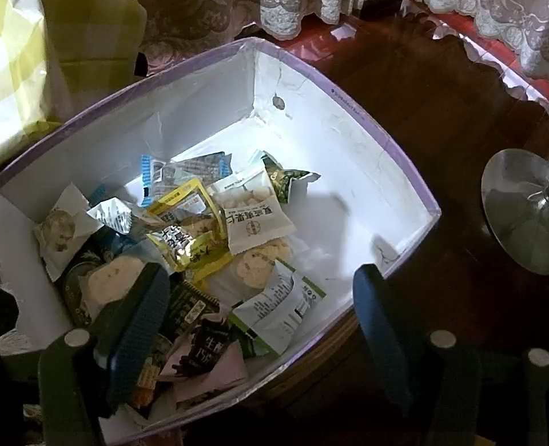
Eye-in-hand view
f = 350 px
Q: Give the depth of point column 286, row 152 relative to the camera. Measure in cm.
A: 38.6cm
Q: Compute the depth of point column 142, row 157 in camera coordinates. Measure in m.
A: 0.356m
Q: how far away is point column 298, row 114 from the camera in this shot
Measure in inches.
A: 13.4in
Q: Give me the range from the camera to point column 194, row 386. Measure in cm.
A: 26.6cm
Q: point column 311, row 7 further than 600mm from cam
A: yes
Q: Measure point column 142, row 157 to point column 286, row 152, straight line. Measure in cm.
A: 15.9cm
